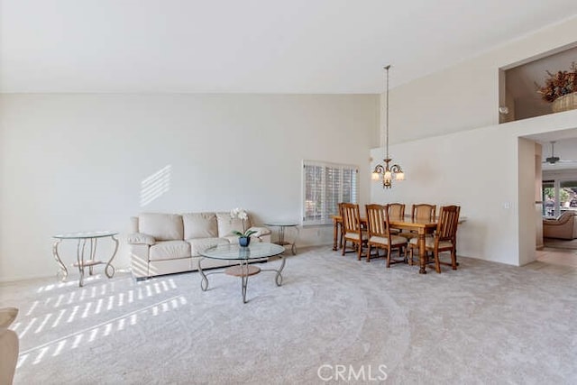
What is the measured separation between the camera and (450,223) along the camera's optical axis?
434 cm

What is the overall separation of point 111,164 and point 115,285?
1948 millimetres

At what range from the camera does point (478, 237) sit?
16.9 ft

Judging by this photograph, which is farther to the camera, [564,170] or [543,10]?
[564,170]

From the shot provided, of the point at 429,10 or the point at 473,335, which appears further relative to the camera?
the point at 429,10

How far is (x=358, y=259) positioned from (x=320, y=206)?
69.7 inches

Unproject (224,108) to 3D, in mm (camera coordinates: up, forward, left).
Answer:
(1621, 5359, 1246)

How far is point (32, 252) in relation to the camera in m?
4.02

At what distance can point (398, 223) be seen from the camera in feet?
14.9

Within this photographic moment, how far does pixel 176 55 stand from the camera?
12.1 feet

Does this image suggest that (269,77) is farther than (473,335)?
Yes

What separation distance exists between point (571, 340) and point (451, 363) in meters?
1.20

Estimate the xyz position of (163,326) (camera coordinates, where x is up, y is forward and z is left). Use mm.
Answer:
(-1203, 2482, 1118)

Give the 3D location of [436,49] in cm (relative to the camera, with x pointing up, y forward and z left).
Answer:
(247, 479, -256)

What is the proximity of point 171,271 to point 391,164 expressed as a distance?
216 inches

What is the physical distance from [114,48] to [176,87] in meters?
1.43

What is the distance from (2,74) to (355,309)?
5.09 meters

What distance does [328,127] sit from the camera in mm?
6500

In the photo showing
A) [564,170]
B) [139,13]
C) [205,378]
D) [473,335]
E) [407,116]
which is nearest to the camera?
[205,378]

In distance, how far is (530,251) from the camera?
16.0ft

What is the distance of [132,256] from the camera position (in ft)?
12.7

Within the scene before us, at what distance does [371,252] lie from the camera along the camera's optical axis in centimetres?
572

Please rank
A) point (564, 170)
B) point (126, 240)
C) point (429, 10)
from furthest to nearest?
point (564, 170) → point (126, 240) → point (429, 10)
